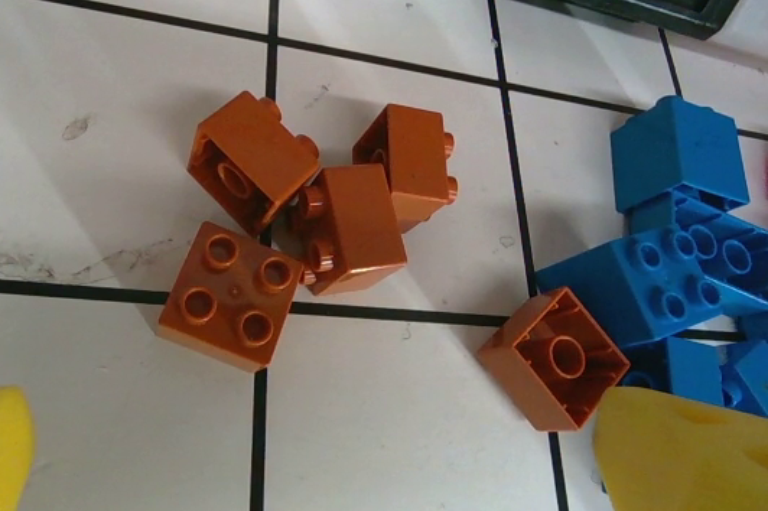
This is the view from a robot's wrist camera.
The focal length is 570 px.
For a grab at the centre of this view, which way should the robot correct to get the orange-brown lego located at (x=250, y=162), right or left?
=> left
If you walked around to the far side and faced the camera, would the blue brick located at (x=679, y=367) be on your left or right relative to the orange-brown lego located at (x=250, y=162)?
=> left
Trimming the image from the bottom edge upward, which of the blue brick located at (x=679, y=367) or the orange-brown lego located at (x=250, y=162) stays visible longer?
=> the orange-brown lego
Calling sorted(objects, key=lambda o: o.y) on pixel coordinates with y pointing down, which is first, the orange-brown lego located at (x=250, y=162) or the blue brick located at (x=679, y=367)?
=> the orange-brown lego
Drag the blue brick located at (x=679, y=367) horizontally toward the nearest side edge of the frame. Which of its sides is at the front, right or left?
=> right
